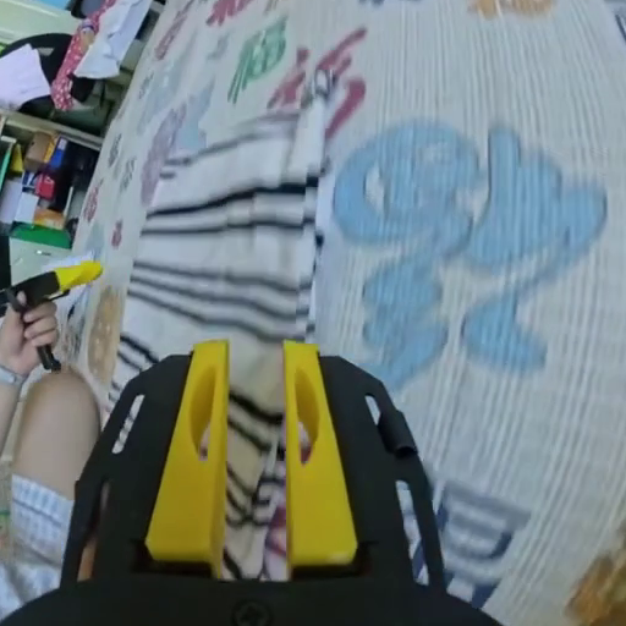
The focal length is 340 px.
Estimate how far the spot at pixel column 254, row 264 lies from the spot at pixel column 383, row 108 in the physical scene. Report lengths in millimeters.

128

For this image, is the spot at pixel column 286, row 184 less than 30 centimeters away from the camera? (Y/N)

Y.

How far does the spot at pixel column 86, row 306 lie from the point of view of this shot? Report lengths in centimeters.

50.3

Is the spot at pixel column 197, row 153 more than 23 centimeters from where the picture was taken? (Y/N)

Y.

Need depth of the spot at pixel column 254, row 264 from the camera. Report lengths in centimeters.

22.9

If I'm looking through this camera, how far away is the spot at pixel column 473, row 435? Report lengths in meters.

0.131

